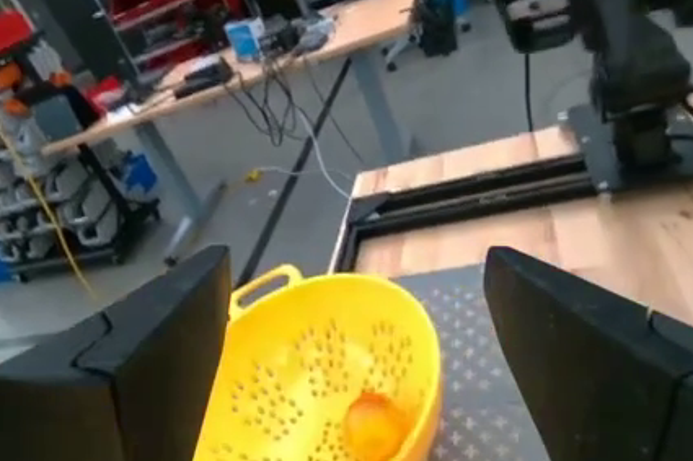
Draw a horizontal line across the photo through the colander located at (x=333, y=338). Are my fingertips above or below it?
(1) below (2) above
2
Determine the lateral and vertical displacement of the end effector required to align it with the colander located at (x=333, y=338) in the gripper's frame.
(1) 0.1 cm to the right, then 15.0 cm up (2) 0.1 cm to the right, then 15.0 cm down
2
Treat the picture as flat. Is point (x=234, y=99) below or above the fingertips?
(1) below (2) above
2
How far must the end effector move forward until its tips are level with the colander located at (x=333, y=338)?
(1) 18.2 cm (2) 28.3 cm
1
